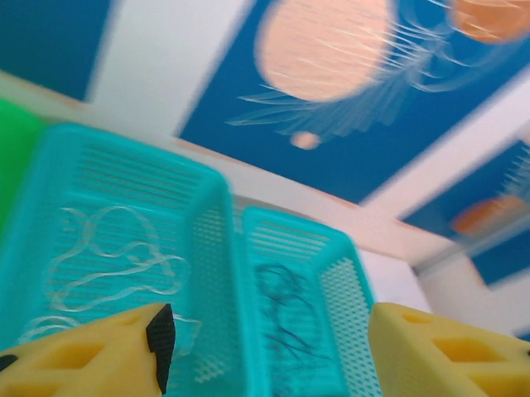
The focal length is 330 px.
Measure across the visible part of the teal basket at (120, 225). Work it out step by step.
Actual size ≈ 25.6 cm
Edges: (9, 229), (240, 292)
Apparent size = √((240 - 9)² + (292 - 229)²) = 239 px
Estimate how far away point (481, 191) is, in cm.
71.9
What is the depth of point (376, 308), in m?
0.09
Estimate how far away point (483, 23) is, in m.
0.42
